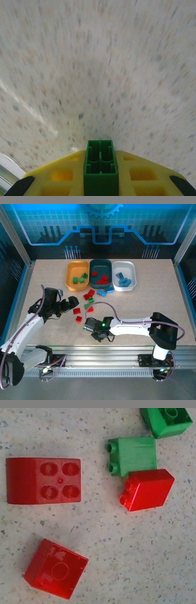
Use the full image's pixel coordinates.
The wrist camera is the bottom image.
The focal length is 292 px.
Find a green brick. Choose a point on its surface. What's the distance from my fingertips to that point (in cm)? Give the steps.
Where the fingertips would meet: pixel (137, 598), depth: about 9.3 cm
Green brick: pixel (133, 454), depth: about 24.1 cm
Ahead = object depth - fingertip depth = 24.1 - 9.3 = 14.8 cm
Right of the fingertips: about -0.1 cm
Down from the fingertips: about -6.5 cm
Total distance = sqrt(ahead^2 + right^2 + down^2) = sqrt(14.8^2 + (-0.1)^2 + (-6.5)^2) = 16.2 cm
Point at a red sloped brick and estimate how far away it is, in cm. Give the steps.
Position in the image: (43, 480)
Opposite edges: (7, 481), (81, 481)
Size in pixels = 81 - 7 = 74 px
Physical size: about 5.0 cm
Distance from the camera = focal length * physical size / size in pixels = 292 * 5.0 / 74 = 19.7 cm
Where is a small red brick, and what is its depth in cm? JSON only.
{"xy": [55, 568], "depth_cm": 20.1}
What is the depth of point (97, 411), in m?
0.238
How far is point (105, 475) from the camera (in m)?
0.245
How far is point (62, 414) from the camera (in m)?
0.221
